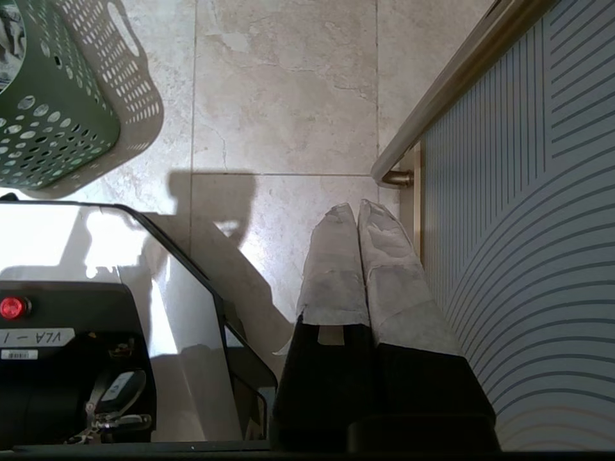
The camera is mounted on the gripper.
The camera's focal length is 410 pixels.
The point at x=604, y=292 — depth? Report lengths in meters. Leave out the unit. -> 0.241
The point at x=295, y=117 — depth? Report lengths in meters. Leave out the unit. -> 0.735
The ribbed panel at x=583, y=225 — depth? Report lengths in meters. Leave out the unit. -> 0.259
